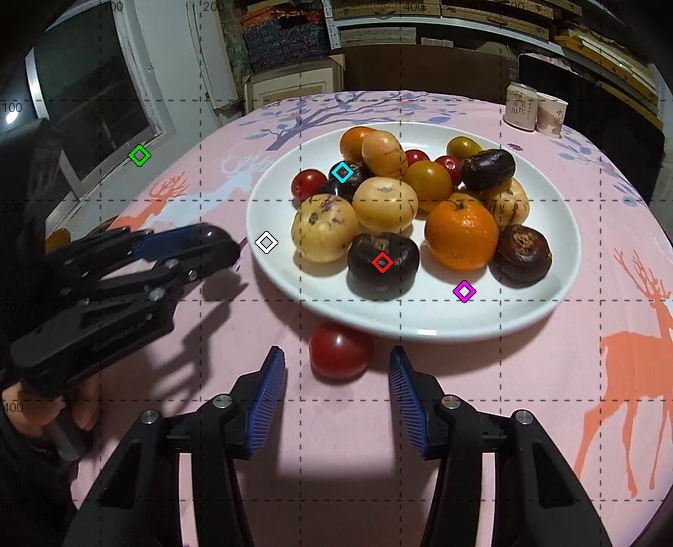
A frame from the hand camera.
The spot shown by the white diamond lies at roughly 0.159 meters from the camera.
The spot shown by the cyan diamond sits 0.196 meters from the camera.
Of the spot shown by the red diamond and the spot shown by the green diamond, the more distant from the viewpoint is the spot shown by the green diamond.
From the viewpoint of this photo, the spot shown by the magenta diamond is 0.142 meters away.
